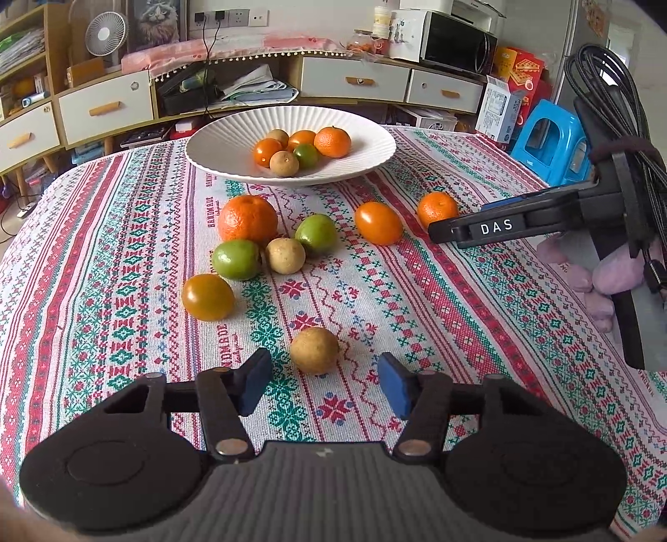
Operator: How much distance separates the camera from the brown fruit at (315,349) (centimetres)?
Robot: about 14.8 cm
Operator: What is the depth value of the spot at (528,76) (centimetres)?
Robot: about 102.9 cm
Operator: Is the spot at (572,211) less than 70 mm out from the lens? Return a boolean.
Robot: false
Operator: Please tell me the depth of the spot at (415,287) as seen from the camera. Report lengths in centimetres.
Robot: about 21.4 cm
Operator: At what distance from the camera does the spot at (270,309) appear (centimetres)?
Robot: about 18.9 cm
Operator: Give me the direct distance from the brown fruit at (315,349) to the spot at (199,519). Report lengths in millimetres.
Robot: about 112 mm
